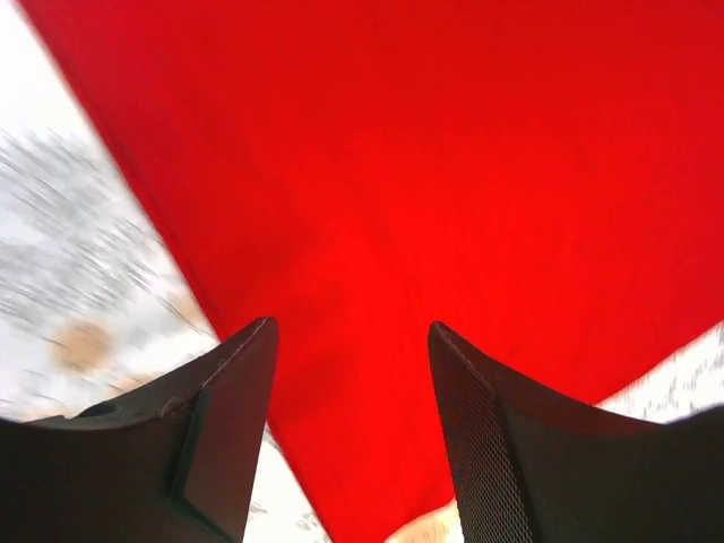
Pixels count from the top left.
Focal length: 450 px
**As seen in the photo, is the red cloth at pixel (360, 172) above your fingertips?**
Yes.

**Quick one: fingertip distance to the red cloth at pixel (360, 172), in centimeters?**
About 8.0 cm.

